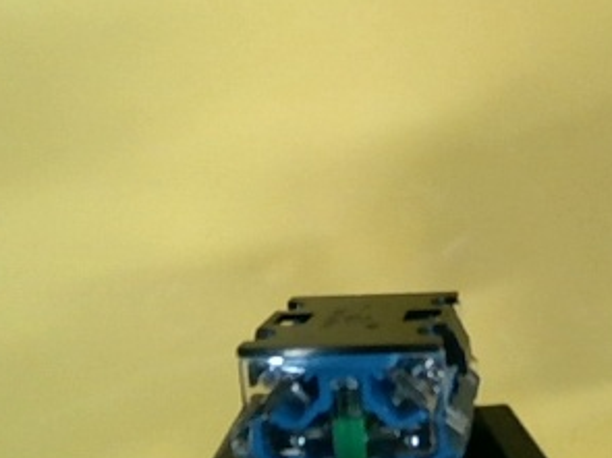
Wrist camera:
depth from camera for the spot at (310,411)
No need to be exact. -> About 12 centimeters
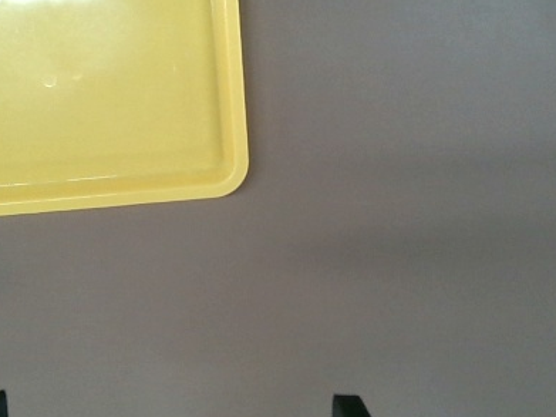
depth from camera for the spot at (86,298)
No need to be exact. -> About 61 centimeters
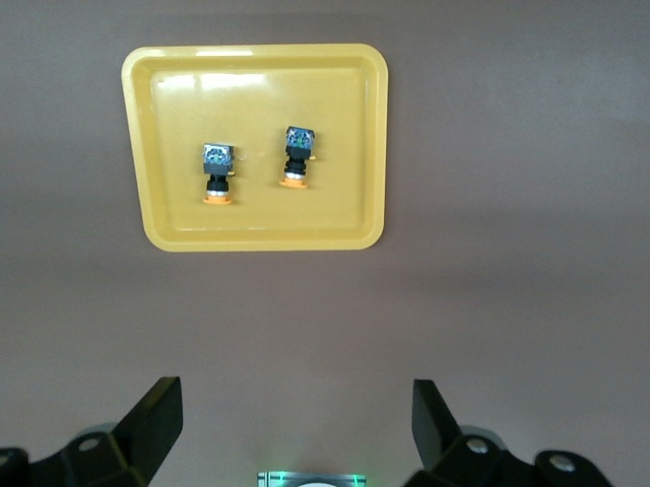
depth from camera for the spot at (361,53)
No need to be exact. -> About 49 centimeters
